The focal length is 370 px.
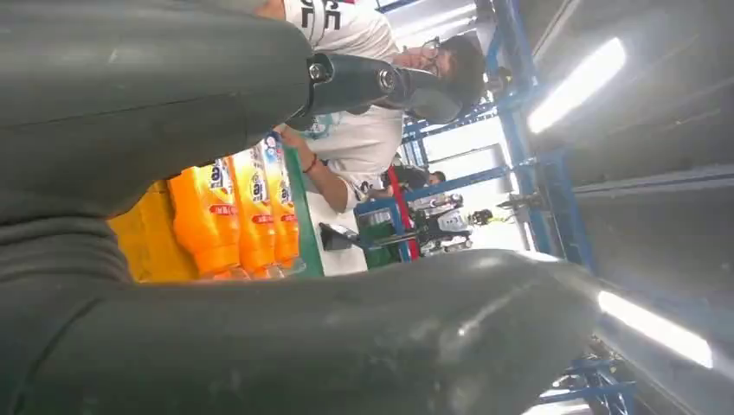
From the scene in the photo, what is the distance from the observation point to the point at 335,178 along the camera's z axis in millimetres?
1129

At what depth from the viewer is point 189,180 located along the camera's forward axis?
0.402m
